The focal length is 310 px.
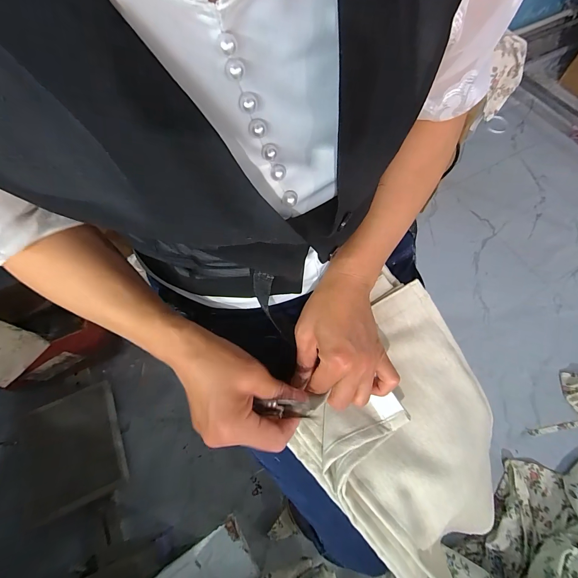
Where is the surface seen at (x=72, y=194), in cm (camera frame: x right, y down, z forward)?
(-12.0, -5.3, 17.7)

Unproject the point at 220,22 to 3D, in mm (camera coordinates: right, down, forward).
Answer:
(-30, -118, 136)

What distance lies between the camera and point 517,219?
1.029m

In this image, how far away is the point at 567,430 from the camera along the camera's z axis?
0.749 meters

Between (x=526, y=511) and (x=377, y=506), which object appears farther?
(x=526, y=511)

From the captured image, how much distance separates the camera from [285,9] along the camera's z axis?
13.8 cm

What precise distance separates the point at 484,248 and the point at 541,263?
0.183 meters

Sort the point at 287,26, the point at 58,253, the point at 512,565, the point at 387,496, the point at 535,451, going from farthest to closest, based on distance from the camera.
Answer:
the point at 535,451 > the point at 512,565 > the point at 387,496 > the point at 58,253 > the point at 287,26

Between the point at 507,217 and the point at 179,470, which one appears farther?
the point at 507,217

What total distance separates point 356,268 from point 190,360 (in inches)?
6.71

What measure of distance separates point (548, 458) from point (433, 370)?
0.683m

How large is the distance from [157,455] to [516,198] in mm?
1386

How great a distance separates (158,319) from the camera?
0.276 m

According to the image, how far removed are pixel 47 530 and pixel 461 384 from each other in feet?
2.993

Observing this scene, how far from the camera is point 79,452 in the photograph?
77.4cm

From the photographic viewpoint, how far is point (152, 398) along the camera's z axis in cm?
84.8

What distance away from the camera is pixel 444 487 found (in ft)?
1.095

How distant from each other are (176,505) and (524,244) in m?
1.272

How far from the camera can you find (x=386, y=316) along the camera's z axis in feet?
1.130

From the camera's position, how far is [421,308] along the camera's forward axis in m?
0.342

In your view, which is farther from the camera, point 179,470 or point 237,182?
point 179,470

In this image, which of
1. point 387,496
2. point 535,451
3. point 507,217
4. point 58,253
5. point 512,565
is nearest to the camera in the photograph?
point 58,253

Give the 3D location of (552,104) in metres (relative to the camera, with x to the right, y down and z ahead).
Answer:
(1.030, -0.720, 1.145)
